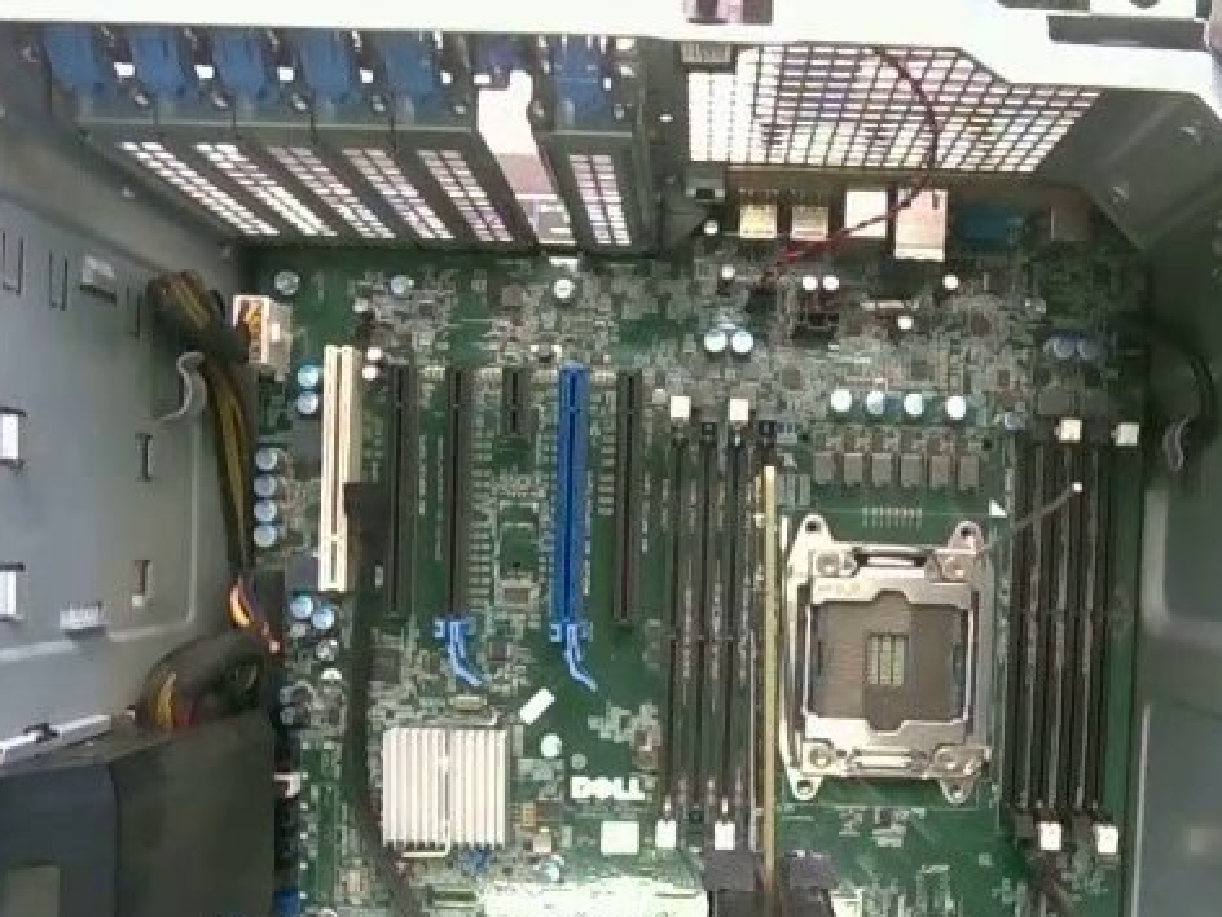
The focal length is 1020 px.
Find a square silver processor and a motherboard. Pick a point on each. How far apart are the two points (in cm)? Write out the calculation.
Square silver processor: pixel (889, 622), depth ≈ 36.9 cm
Motherboard: pixel (700, 578), depth ≈ 36.9 cm
Difference in the image plane ≈ 7.0 cm
Depth difference = 36.9 - 36.9 = 0.0 cm
Distance = √(difference in the image plane² + depth difference²) = √(7.0² + 0.0²) = 7.0 cm
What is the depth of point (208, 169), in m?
0.290
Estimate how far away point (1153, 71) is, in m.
0.235
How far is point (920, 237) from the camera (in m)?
0.339
